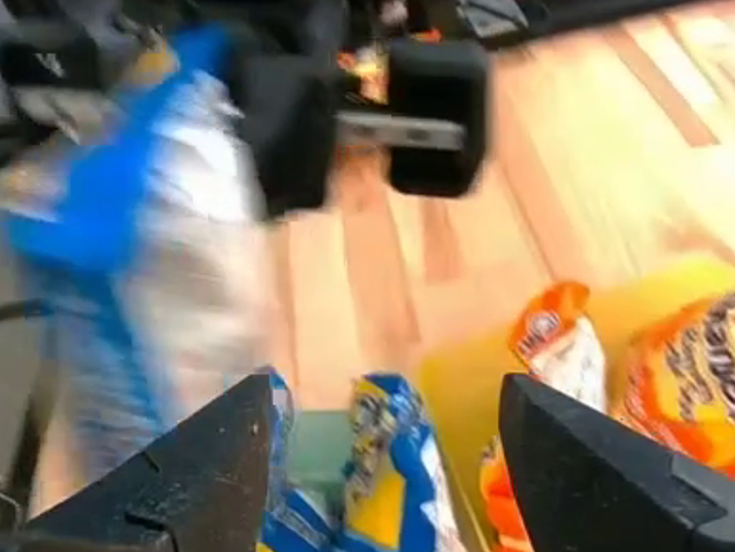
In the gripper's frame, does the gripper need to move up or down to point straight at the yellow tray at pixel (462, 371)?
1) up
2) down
2
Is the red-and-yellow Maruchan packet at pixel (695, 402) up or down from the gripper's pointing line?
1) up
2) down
2
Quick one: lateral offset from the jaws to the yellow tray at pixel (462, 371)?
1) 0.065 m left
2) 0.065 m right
2
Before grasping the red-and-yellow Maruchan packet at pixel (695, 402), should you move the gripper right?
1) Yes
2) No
1
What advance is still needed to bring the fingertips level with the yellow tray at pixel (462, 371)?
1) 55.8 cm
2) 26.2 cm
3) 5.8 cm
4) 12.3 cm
2
